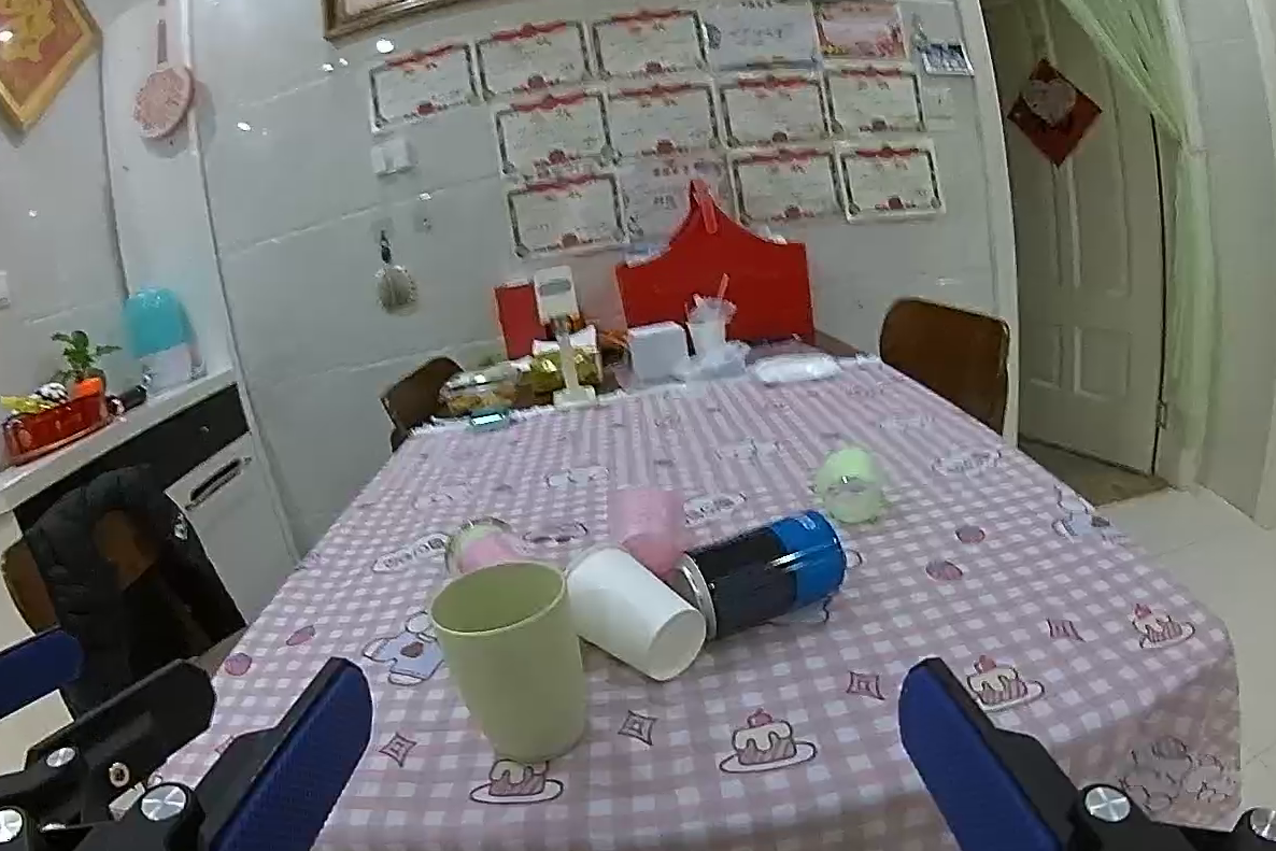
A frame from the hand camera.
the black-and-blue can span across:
63 mm
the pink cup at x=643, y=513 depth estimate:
554 mm
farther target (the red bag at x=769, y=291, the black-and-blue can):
The red bag
